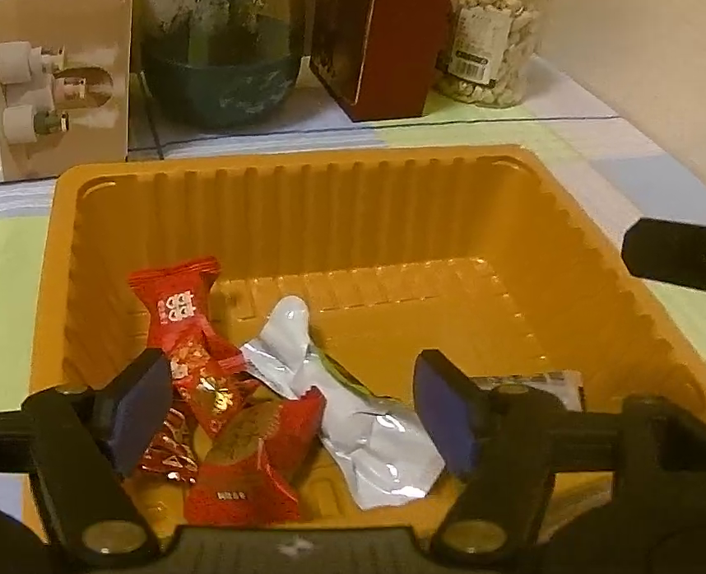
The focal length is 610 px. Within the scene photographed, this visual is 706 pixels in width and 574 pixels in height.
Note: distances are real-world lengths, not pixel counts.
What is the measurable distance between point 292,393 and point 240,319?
0.07 meters

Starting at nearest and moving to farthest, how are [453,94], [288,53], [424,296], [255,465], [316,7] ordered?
[255,465] → [424,296] → [288,53] → [316,7] → [453,94]

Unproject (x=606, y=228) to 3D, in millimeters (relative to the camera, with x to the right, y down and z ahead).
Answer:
(191, -39, 434)

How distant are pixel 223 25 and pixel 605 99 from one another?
0.43 metres

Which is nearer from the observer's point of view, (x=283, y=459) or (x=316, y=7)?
(x=283, y=459)

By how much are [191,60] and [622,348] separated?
327mm

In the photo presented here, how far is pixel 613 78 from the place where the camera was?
59.6 cm

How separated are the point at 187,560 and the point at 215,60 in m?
0.39

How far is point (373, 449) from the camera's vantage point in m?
0.25

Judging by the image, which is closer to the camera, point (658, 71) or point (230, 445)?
point (230, 445)

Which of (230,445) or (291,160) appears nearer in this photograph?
(230,445)

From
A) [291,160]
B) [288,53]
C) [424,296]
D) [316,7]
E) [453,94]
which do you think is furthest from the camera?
[453,94]

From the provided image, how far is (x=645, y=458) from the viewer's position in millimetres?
78

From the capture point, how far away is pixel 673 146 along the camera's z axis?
0.55 m

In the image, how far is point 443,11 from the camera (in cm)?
44.2

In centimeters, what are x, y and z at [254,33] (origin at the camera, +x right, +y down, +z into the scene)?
(-6.6, -17.4, 39.6)

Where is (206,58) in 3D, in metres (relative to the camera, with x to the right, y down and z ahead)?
(-0.100, -0.156, 0.395)

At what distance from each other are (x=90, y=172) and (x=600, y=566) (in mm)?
289

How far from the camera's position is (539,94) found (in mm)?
596

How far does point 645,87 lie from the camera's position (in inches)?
22.13

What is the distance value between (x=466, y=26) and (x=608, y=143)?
0.575 feet

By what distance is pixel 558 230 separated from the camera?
0.33m

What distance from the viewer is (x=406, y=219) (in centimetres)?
35.3
